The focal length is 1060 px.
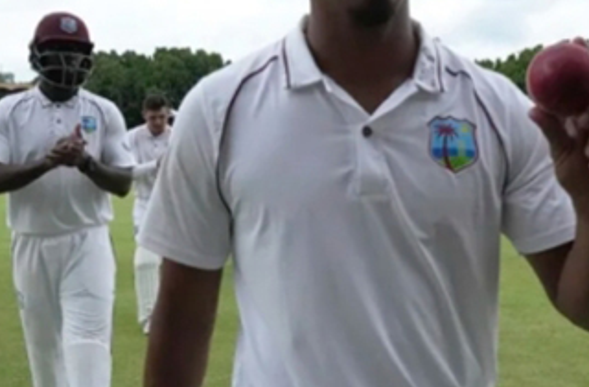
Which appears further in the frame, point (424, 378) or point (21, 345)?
point (21, 345)

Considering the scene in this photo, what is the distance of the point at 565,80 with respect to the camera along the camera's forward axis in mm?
1941

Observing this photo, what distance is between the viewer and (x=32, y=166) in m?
5.58

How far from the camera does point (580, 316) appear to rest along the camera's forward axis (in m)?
2.25

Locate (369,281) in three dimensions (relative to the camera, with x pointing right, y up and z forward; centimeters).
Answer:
(15, -18, 220)

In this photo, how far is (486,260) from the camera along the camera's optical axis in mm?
2328

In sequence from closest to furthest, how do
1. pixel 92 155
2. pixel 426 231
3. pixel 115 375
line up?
pixel 426 231 < pixel 92 155 < pixel 115 375

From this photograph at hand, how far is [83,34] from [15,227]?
1153mm

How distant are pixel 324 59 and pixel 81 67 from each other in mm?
3843

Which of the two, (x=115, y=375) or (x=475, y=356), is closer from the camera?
(x=475, y=356)

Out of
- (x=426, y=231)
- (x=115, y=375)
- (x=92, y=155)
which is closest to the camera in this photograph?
(x=426, y=231)

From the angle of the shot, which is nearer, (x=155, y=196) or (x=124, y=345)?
(x=155, y=196)

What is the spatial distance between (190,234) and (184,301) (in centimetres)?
17

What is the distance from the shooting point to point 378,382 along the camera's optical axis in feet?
7.25

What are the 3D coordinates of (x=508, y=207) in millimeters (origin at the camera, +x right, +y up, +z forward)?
(469, -31, 2347)

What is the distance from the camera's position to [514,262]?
55.6 feet

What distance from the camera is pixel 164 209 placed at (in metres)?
2.35

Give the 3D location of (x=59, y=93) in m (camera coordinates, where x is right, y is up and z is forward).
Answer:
(-1.33, 0.57, 5.93)

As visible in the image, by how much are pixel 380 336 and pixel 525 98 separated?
2.11 feet

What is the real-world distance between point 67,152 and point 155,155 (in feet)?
20.1

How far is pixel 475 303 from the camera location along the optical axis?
232cm

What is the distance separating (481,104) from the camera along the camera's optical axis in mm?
2333

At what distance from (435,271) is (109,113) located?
413 cm
